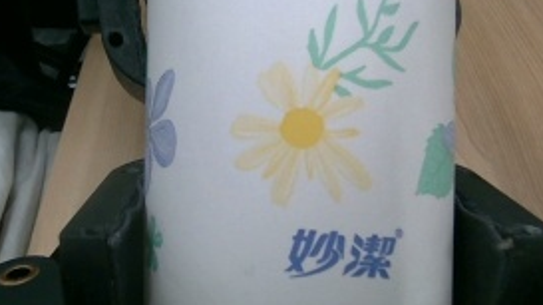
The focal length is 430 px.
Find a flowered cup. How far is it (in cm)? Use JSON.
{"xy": [301, 12], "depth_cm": 6.5}
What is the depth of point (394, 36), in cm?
6.7
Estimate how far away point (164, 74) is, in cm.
7.4
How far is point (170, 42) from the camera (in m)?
0.073
